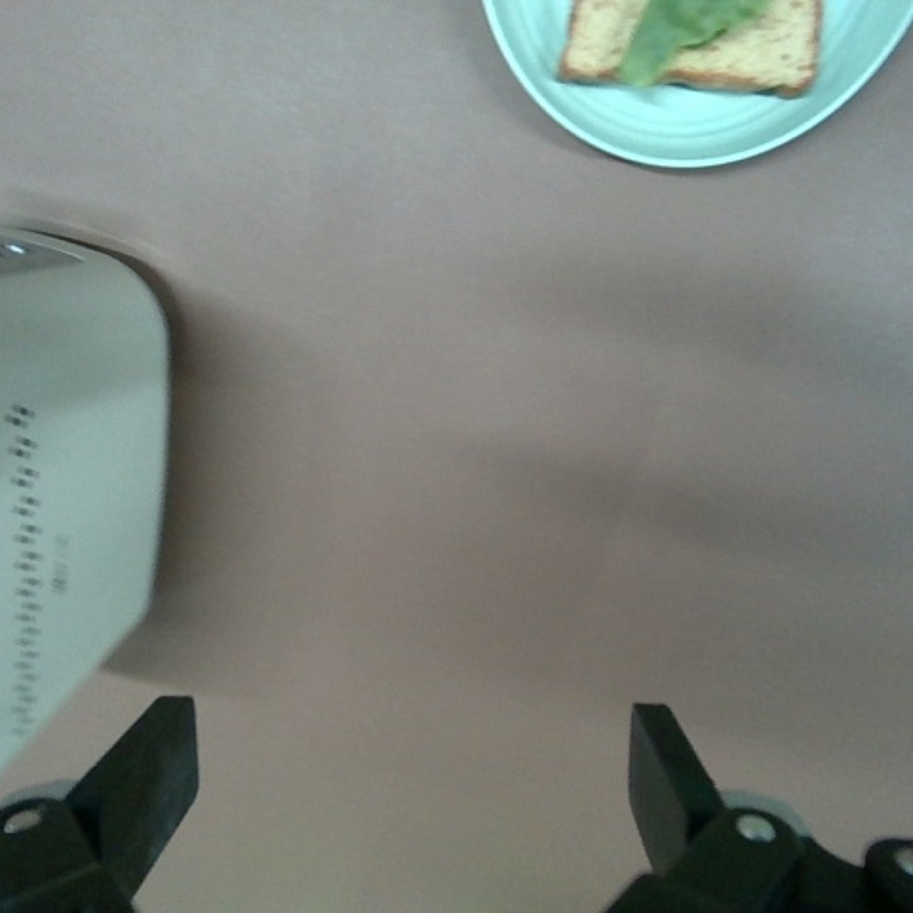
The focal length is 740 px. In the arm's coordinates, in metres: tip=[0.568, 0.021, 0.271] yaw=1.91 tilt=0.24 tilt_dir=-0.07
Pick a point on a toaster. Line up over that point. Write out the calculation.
Toaster: pixel (8, 350)
Spot straight below the gripper: (488, 426)
Offset right in the image ≈ -0.178 m
Offset up in the image ≈ 0.068 m
Image right, in the arm's axes = (cos(yaw), sin(yaw)) = (cos(1.91), sin(1.91)) = (-0.333, 0.943)
Image up, in the arm's axes = (-sin(yaw), cos(yaw)) = (-0.943, -0.333)
Move = offset right * image right + offset up * image up = -0.178 * (-0.333, 0.943) + 0.068 * (-0.943, -0.333) = (-0.005, -0.190) m
Target = tip + move = (0.568, 0.021) + (-0.005, -0.190) = (0.563, -0.169) m
Length of the move = sqrt((-0.005)^2 + (-0.190)^2) = 0.190 m
Already lined up (within 0.02 m)? 0.190 >= 0.02, so no
